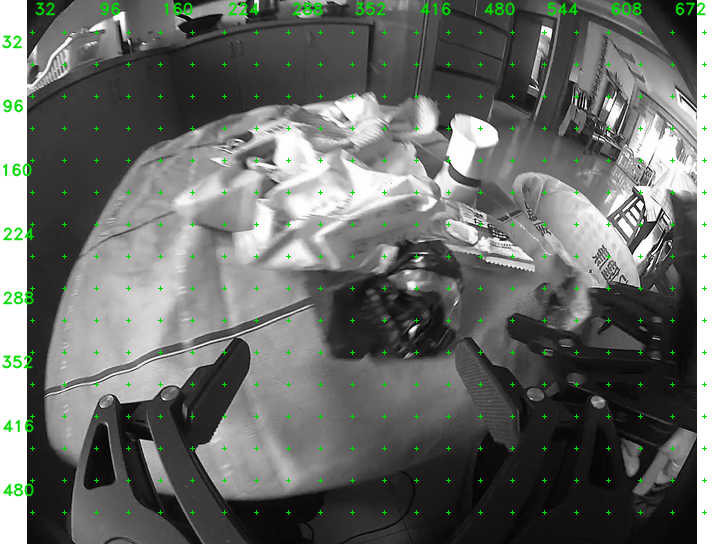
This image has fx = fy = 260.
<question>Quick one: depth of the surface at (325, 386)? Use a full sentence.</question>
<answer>The estimated depth of the surface at (325, 386) from the camera is 5.2 in.</answer>
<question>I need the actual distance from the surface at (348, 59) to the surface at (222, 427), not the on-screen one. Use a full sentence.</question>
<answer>The surface at (348, 59) and the surface at (222, 427) sit about 72.4 in from each other.</answer>
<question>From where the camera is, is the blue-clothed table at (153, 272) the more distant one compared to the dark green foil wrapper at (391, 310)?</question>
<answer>yes</answer>
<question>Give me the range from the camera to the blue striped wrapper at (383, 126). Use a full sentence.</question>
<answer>The distance between the lens and the blue striped wrapper at (383, 126) is 7.8 in.</answer>
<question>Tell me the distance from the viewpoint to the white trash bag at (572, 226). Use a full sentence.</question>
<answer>The white trash bag at (572, 226) is at a depth of 14.5 in.</answer>
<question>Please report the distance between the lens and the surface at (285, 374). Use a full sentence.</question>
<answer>From the viewpoint of this photo, the surface at (285, 374) is 5.3 in away.</answer>
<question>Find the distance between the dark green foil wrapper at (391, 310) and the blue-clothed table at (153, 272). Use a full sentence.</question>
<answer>The distance of the dark green foil wrapper at (391, 310) from the blue-clothed table at (153, 272) is about 7.7 in.</answer>
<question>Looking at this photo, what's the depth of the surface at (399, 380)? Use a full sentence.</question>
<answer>In this image, the depth of the surface at (399, 380) is roughly 5.3 in.</answer>
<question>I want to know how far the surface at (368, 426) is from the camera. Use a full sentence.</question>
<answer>The camera is separated from the surface at (368, 426) by 4.6 in.</answer>
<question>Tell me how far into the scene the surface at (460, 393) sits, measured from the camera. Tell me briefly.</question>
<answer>The surface at (460, 393) is at a depth of 5.1 in.</answer>
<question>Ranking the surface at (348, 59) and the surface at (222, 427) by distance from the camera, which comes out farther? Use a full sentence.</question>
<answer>Of the surface at (348, 59) and the surface at (222, 427), the more distant from the viewpoint is the surface at (348, 59).</answer>
